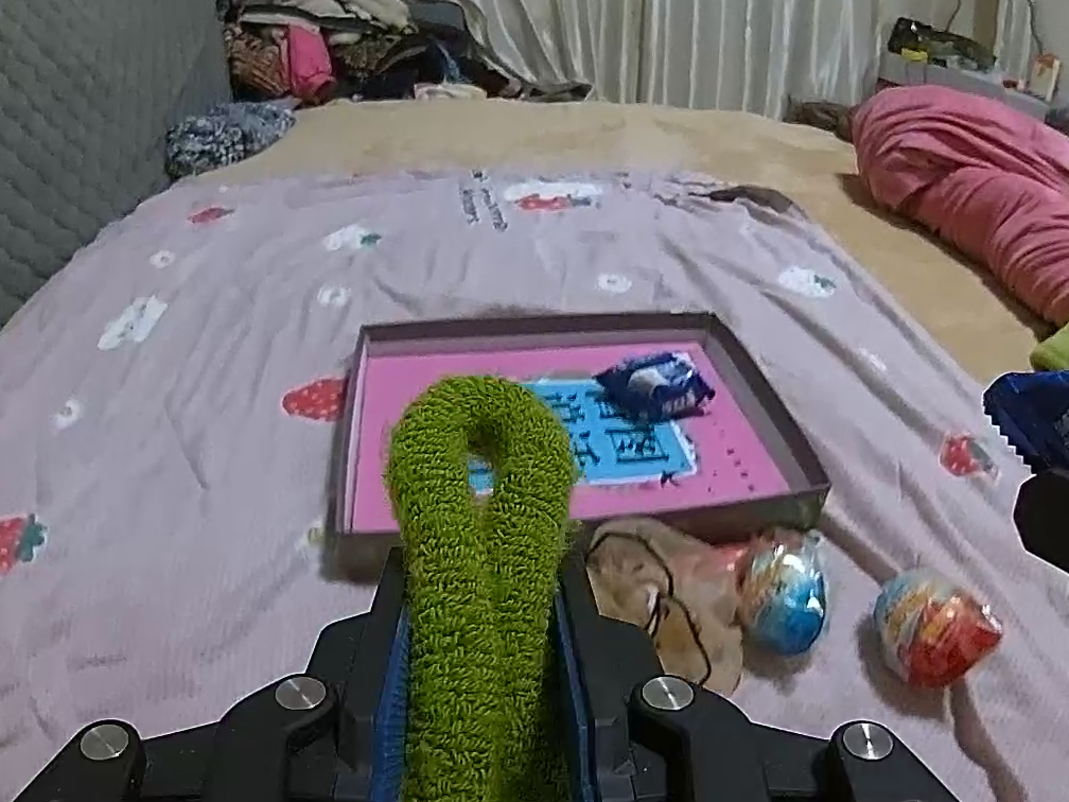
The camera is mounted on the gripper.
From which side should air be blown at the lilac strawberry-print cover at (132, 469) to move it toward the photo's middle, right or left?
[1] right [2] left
[2]
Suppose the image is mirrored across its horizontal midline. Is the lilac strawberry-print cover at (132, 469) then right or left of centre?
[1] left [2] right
[1]
